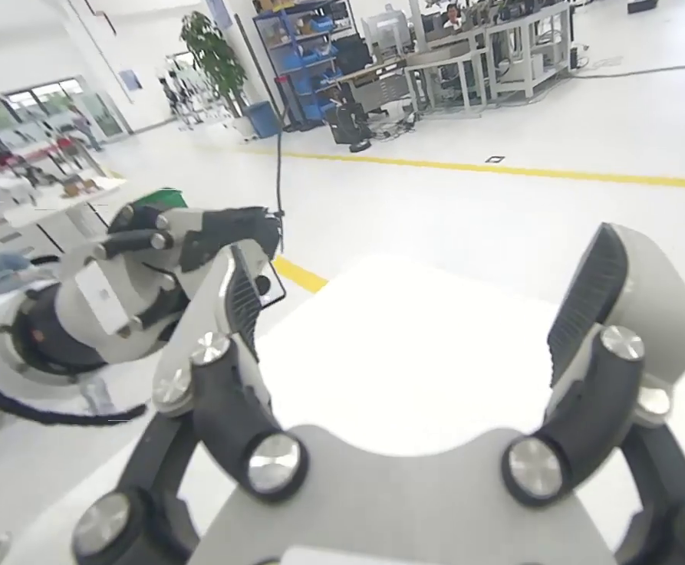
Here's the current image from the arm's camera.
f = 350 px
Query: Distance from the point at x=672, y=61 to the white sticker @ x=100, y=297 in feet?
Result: ~15.6 feet
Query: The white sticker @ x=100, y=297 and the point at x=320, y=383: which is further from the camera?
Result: the point at x=320, y=383
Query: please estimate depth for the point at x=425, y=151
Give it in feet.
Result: ~9.7 feet
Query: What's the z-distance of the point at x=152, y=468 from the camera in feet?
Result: ~0.3 feet
